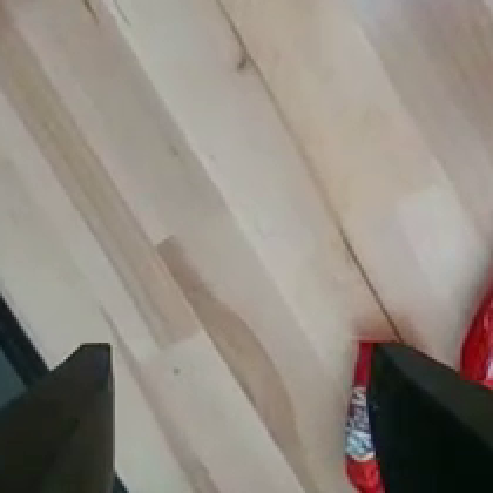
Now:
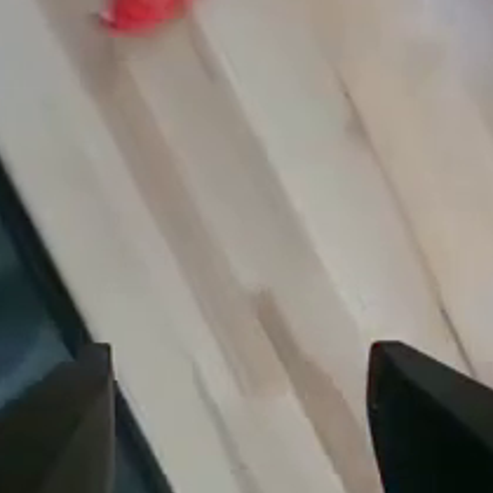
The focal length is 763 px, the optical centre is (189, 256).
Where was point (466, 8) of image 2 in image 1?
out of view
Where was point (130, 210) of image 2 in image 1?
[27, 166]
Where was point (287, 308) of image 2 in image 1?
[193, 253]
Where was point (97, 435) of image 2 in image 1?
on the gripper
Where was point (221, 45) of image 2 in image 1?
out of view
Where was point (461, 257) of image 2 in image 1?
[358, 187]
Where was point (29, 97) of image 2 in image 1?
out of view
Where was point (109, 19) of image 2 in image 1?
out of view
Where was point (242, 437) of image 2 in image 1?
[161, 387]
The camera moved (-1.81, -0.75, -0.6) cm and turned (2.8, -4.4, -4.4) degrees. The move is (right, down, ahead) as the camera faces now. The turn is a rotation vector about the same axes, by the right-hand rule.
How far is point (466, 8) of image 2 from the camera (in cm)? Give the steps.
Match in image 1: out of view, so can't triangulate
Depth ≈ 29.9 cm
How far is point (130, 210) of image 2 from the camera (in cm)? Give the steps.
Match in image 1: (27, 166)
Lens distortion: small
With the camera's turn undone = (27, 166) rotated by (-2.8, 4.4, 4.4) degrees = (94, 195)
Disparity in x = 94 - 130 = -36 px
Pixels from centre = 94 - 189 = -95 px
Depth = (focal length * move right - pixels from centre * move ahead) / disparity = (763 * (-1.81) - (-95) * (-0.6)) / (-36) = (-1381.03 - 57) / (-36) = -1438.03 / (-36) = 39.9 cm
